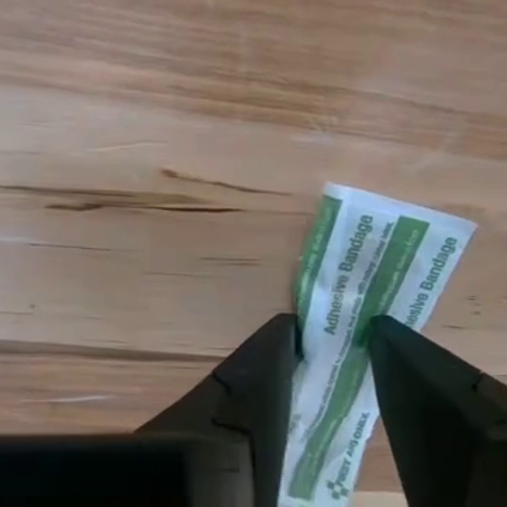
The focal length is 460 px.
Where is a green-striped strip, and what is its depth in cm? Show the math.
Location: (320, 234)
Opposite edges: (297, 308), (331, 197)
Size in the image = sqrt((331 - 297)**2 + (308 - 197)**2) = 116 px
Actual size ~ 2.4 cm
Distance = focal length * actual size / size in the image = 460 * 2.4 / 116 = 9.5 cm
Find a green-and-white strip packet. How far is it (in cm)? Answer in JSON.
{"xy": [383, 248], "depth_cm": 9.0}
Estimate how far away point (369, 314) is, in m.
0.097
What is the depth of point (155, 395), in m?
0.099
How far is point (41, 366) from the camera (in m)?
0.093
